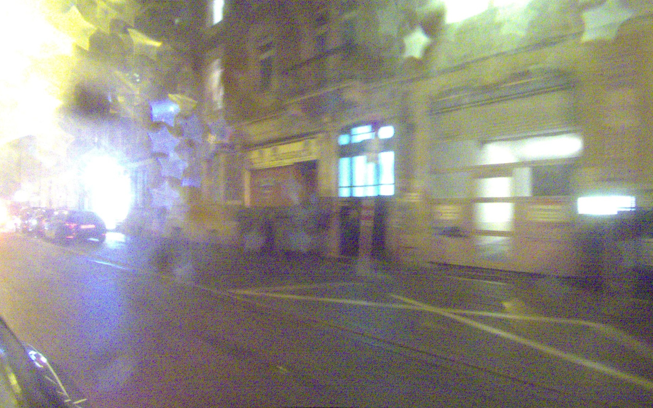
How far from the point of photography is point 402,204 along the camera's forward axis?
8078mm

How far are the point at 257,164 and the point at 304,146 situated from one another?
2.28m

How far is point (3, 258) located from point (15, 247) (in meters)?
4.61

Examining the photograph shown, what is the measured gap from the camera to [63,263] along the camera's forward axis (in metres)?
9.76

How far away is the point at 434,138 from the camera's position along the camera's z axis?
7933 mm

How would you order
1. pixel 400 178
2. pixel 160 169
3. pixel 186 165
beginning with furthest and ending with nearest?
pixel 160 169 > pixel 186 165 > pixel 400 178

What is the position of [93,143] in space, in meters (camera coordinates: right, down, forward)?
(-16.31, -4.13, 24.26)

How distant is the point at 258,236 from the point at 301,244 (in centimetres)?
178

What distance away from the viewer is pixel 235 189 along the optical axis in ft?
42.1

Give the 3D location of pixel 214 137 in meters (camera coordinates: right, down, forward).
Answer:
(-4.37, -2.60, 13.82)

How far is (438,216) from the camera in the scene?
7.84m

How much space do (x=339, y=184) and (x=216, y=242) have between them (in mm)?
6604

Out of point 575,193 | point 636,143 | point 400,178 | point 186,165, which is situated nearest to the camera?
point 636,143

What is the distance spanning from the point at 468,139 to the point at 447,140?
18.3 inches

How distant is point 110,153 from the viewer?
22.3m

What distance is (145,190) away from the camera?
1870cm

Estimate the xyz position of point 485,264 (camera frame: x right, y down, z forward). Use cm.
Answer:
(346, 125, 714)

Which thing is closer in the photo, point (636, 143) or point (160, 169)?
point (636, 143)

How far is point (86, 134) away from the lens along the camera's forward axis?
2562 centimetres

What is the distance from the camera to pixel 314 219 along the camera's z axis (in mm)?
9392

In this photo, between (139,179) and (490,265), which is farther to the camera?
(139,179)

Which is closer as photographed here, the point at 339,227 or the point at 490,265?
the point at 490,265

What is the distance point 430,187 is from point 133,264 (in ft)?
26.6
